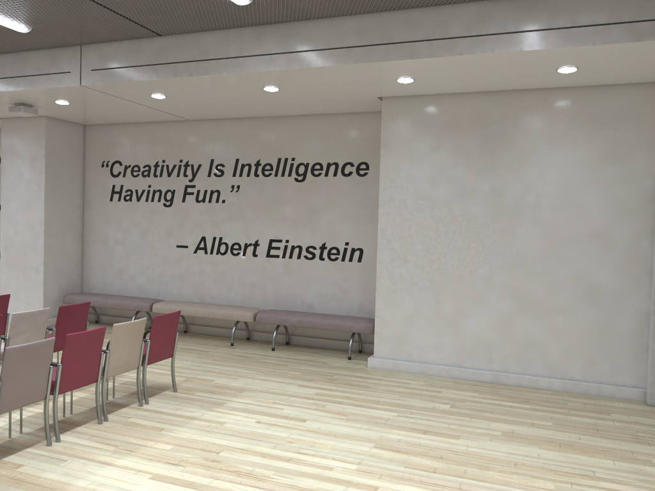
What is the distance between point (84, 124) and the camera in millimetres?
10027

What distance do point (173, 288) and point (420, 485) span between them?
6457 millimetres

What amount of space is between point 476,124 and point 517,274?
1.88 meters

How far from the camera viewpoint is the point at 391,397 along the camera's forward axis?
242 inches

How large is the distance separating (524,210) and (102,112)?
643cm

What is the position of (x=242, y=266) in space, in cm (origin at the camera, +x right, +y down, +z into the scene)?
(-135, 32, 905)

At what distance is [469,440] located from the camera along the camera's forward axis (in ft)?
16.3

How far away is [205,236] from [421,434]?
541cm

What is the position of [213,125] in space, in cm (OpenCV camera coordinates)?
(-185, -195, 919)

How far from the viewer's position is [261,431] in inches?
197

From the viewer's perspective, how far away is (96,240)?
10.1 meters

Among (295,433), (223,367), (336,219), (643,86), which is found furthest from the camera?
(336,219)

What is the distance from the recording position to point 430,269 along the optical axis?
23.4 ft

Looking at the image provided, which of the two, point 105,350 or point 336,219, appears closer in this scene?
point 105,350

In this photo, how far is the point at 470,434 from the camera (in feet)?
16.7

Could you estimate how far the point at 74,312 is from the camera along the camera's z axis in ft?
20.5

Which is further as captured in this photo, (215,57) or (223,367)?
(223,367)

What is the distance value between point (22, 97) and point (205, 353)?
4402 millimetres

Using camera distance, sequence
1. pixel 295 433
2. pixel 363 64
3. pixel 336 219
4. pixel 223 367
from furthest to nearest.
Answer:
pixel 336 219
pixel 223 367
pixel 363 64
pixel 295 433

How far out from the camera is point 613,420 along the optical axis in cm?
560

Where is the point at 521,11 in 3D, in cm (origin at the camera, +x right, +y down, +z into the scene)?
(179, -217, 523)

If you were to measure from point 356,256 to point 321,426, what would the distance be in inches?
140

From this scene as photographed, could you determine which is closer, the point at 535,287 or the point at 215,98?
the point at 535,287
